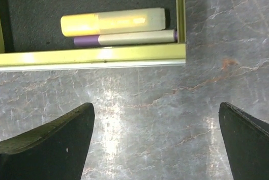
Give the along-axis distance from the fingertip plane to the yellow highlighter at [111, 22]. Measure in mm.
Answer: 119
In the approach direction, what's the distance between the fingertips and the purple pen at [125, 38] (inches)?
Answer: 4.3
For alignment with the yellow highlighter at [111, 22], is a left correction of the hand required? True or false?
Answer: True
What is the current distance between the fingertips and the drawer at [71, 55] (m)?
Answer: 0.107
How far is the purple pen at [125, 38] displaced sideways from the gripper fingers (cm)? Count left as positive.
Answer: 3.5
